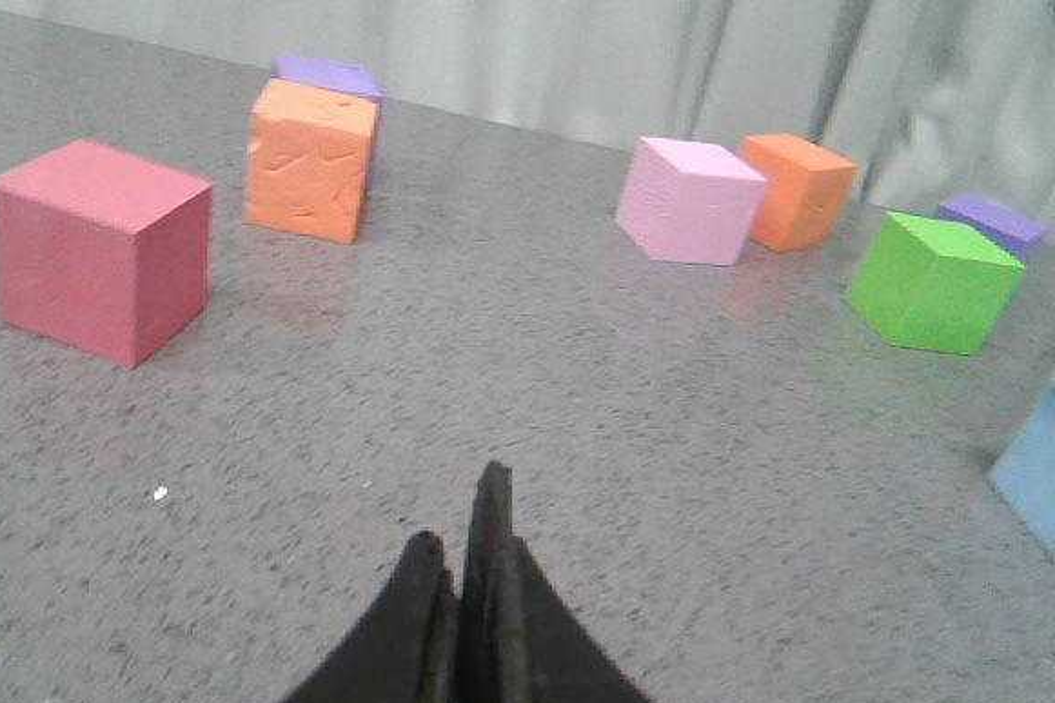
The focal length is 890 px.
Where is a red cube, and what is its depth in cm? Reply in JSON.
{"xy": [100, 227], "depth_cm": 32.5}
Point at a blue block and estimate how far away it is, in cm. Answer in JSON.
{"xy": [1025, 471], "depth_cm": 40.9}
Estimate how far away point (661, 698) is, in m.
0.276
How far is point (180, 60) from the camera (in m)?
0.696
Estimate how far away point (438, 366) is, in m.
0.408
